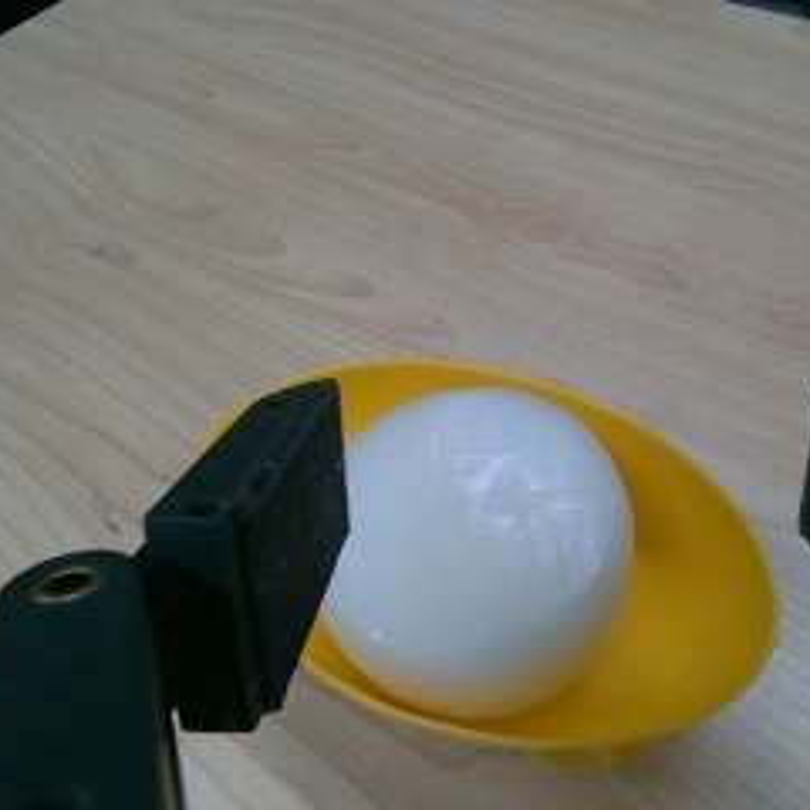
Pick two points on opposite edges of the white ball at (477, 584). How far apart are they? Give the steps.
Real size: about 6.5 cm
Edge pixels: (457, 715), (508, 388)
Apparent size = sqrt((508 - 457)^2 + (715 - 388)^2) = 331 px
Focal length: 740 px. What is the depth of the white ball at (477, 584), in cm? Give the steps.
Depth = focal length * real size / apparent size = 740 * 6.5 / 331 = 14.5 cm
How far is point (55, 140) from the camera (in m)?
0.356
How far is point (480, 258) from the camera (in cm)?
27.3
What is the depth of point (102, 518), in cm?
22.6
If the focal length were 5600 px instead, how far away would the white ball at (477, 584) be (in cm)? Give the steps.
Depth = focal length * real size / apparent size = 5600 * 6.5 / 331 = 110.0 cm
